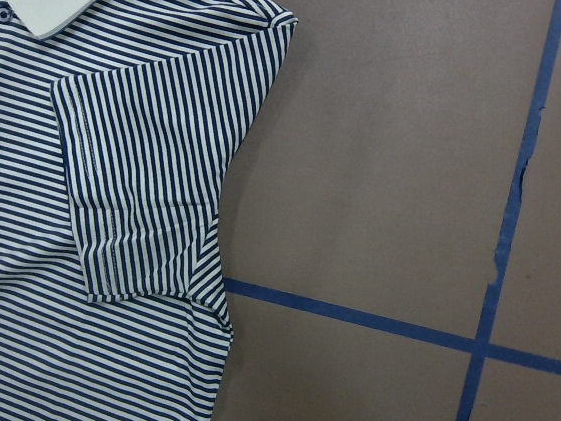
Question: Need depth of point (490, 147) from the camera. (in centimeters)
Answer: 33.2 centimetres

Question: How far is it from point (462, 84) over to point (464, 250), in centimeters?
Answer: 11.9 centimetres

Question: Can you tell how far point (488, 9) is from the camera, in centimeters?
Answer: 33.4 centimetres

